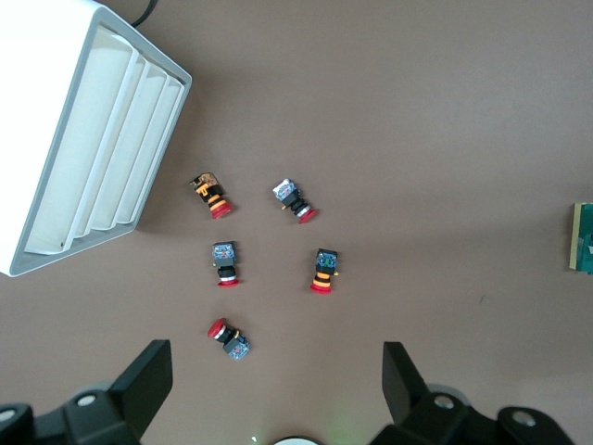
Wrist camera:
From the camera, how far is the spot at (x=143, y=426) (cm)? 12.4 centimeters
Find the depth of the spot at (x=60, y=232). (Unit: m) 0.413 meters
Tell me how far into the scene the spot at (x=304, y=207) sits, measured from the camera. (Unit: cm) 61.3 centimeters
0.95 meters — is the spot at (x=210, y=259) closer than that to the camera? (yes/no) yes
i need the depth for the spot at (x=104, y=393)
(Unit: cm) 11.0 centimeters
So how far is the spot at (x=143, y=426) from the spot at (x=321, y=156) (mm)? 540 millimeters
